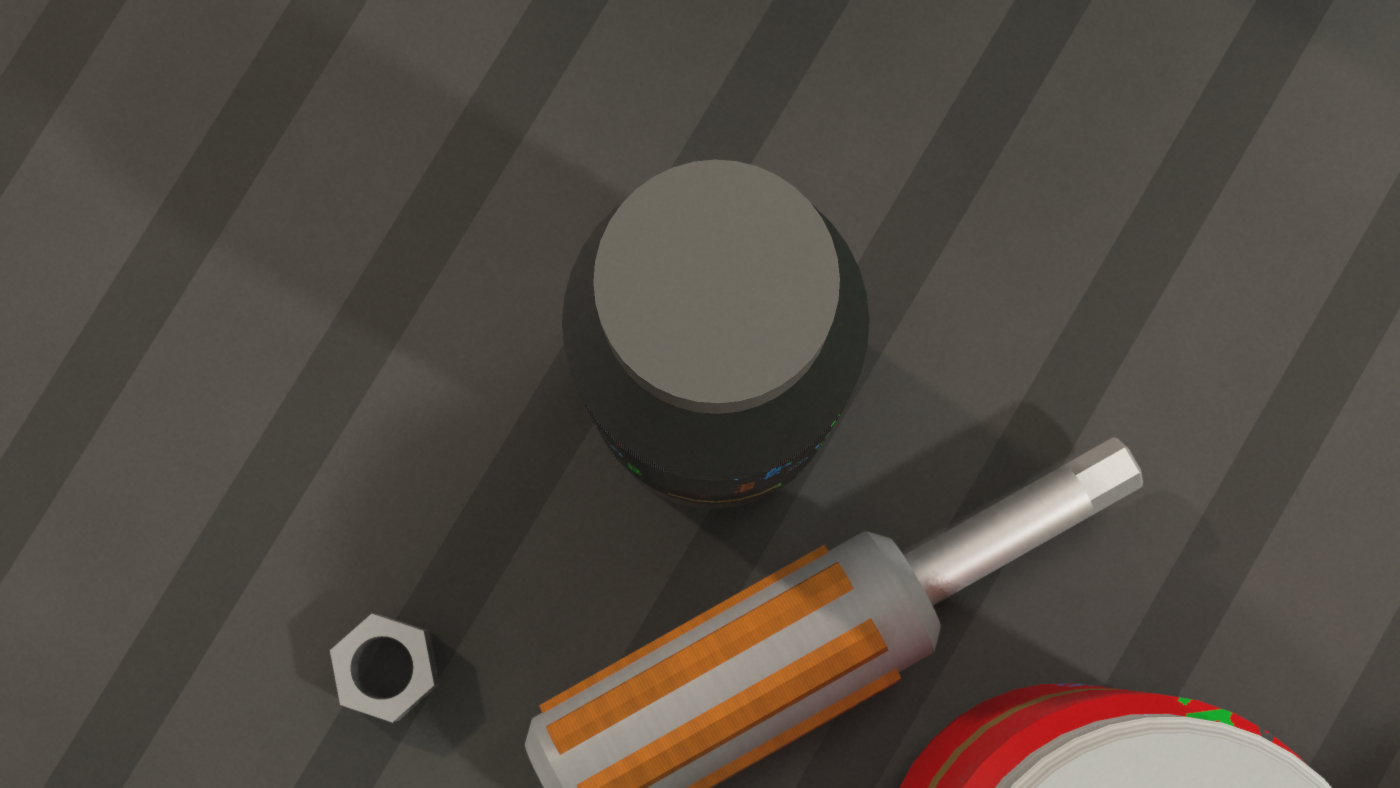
Camera-wise, the screwdriver near [797, 645] or the bottle near [715, 332], which is closer?
Answer: bottle
Nearer to camera: the spot at pixel [765, 221], or the nut near [353, 683]?
Answer: spot at pixel [765, 221]
Estimate the distance between the camera and the spot at pixel [269, 647]. I need it in inches. Number only.
Answer: 15.2
